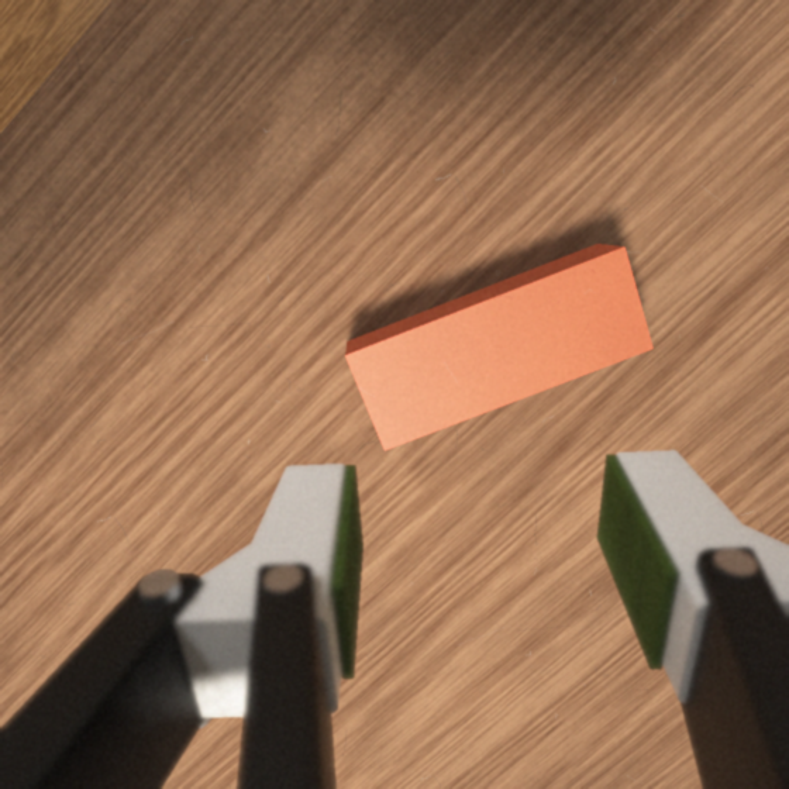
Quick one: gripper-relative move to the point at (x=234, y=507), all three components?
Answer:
Left by 9.2 cm, then down by 12.9 cm, then forward by 16.7 cm.
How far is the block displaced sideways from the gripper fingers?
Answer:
Right by 2.8 cm.
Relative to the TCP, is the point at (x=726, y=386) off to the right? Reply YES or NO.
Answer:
YES.
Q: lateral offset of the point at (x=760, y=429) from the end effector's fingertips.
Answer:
Right by 16.2 cm.
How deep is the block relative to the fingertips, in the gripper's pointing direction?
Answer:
16.1 cm.
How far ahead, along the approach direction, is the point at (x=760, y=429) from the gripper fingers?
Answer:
18.8 cm.
